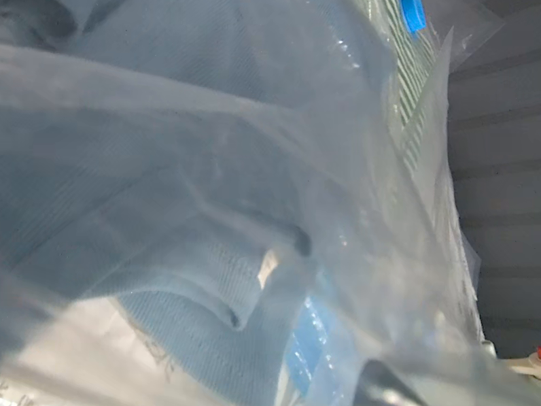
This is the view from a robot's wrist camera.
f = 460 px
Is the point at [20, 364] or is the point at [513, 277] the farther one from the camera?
Looking at the point at [20, 364] and the point at [513, 277], the one further back is the point at [513, 277].
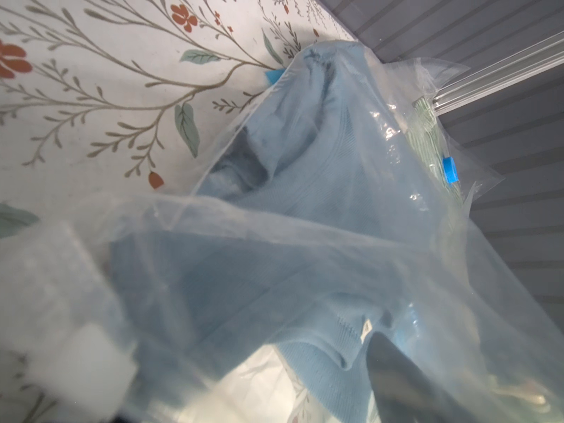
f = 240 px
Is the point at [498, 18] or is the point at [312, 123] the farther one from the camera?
Looking at the point at [498, 18] and the point at [312, 123], the one further back is the point at [498, 18].
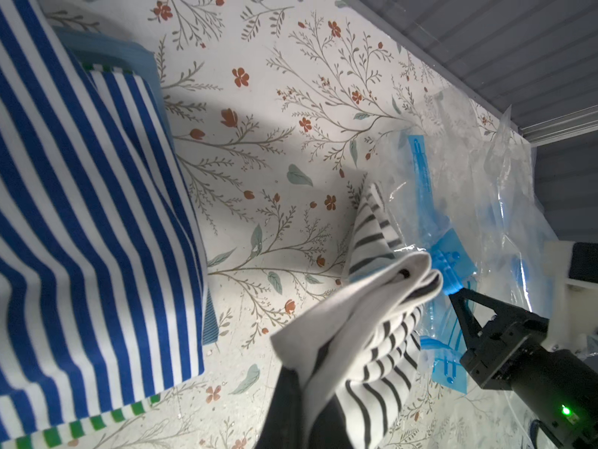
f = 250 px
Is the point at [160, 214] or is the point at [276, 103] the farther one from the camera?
Looking at the point at [160, 214] and the point at [276, 103], the one further back is the point at [276, 103].
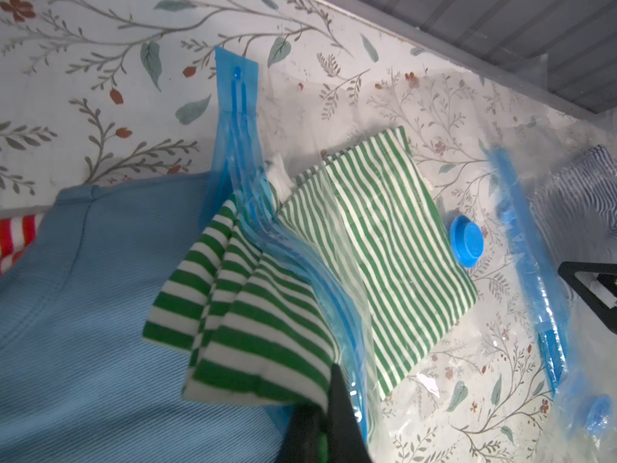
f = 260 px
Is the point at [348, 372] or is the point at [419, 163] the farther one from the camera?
Looking at the point at [348, 372] and the point at [419, 163], the one further back is the point at [419, 163].
